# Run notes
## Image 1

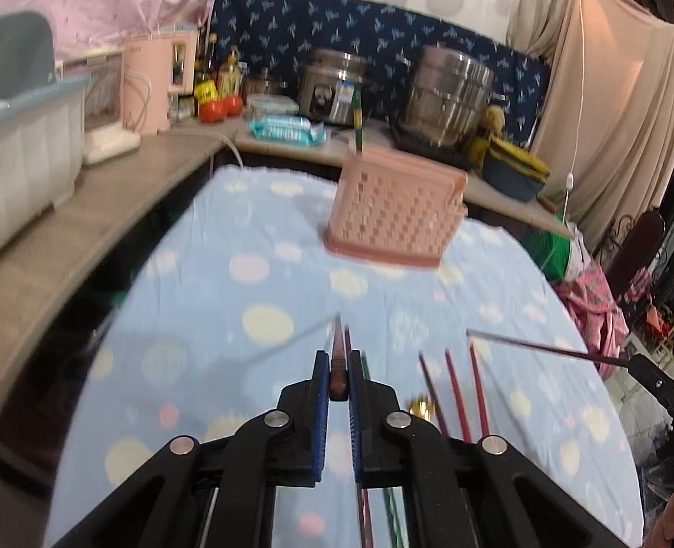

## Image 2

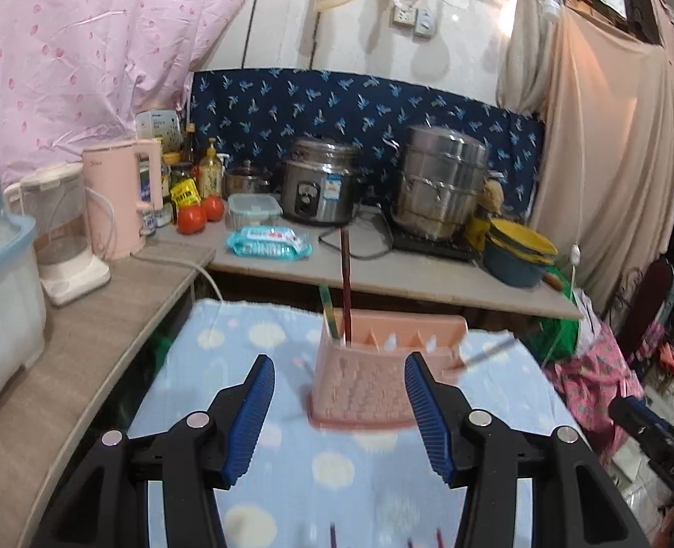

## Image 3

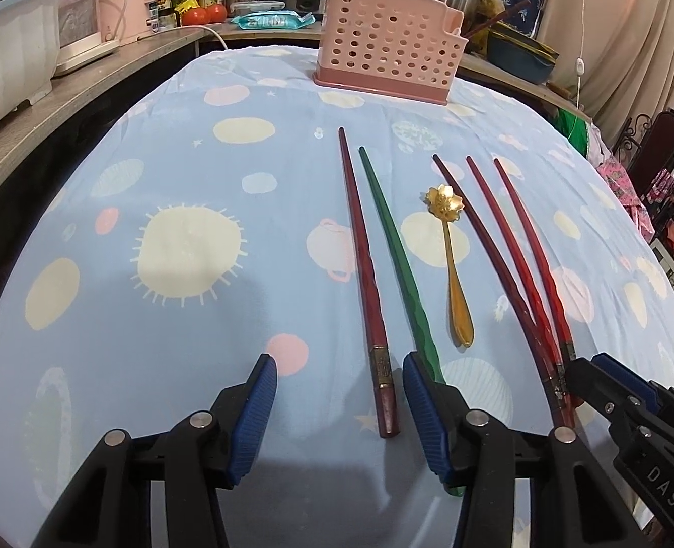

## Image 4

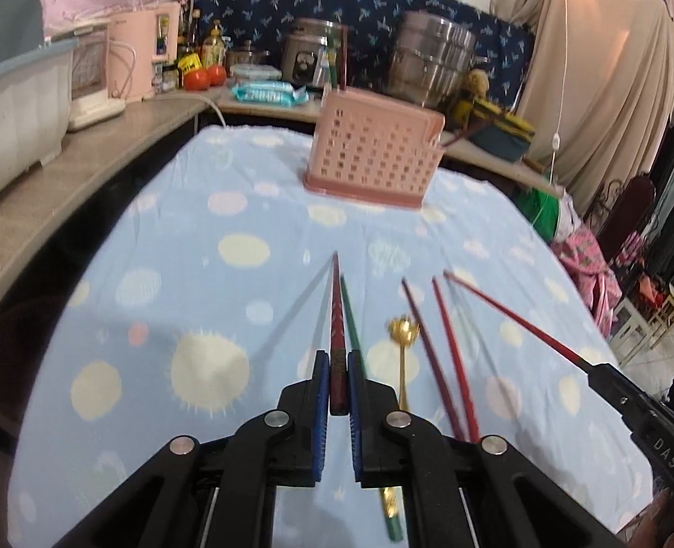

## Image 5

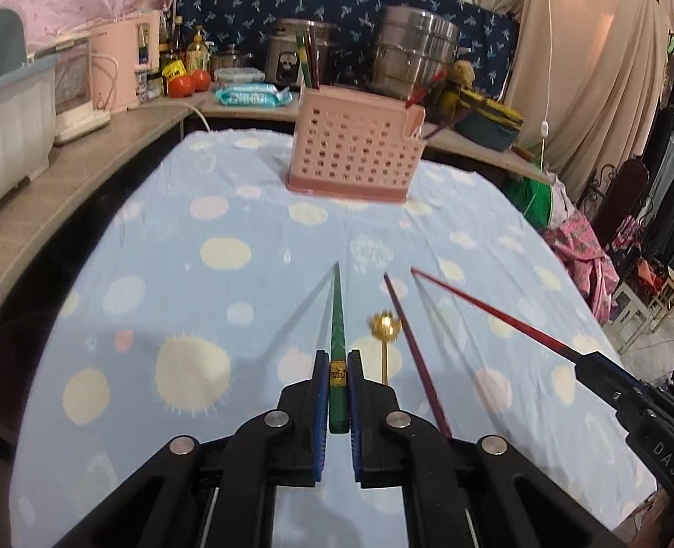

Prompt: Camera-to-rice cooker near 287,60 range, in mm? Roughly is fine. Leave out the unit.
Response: 803

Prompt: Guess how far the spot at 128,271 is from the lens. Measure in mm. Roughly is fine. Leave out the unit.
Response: 256

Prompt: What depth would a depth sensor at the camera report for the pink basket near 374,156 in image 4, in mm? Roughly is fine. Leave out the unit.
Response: 393

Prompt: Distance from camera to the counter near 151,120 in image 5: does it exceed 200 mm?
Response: yes

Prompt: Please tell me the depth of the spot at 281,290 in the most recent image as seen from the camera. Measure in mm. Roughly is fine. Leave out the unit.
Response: 281

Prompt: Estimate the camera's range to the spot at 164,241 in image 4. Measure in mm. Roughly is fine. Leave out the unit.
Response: 283

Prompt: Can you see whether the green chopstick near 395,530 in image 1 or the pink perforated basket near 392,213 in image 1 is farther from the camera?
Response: pink perforated basket

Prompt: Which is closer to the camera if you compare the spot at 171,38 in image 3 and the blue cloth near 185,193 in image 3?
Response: blue cloth near 185,193 in image 3

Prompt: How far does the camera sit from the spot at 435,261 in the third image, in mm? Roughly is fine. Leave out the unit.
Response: 173

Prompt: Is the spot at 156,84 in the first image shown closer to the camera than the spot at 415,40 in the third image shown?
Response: no

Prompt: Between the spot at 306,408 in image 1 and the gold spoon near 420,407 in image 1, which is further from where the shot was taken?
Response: gold spoon near 420,407 in image 1

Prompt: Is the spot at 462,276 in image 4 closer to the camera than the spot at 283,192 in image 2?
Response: yes

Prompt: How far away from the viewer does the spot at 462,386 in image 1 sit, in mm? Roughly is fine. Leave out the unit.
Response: 301

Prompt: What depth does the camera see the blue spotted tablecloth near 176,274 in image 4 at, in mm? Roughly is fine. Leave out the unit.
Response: 258

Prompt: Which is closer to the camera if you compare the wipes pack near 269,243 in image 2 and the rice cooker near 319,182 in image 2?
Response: wipes pack

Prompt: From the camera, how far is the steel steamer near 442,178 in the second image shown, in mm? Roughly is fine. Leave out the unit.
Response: 790

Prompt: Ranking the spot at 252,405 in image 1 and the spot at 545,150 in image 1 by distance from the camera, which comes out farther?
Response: spot at 545,150 in image 1

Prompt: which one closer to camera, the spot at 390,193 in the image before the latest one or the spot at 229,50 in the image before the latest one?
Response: spot at 390,193 in the image before the latest one

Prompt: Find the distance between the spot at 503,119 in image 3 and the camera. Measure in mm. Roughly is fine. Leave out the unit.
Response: 376

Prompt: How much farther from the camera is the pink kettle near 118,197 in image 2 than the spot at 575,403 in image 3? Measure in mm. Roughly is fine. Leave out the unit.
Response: 376

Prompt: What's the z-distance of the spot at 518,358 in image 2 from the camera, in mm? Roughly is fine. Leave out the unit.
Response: 553

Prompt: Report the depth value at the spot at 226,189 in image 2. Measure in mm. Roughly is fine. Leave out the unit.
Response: 1040

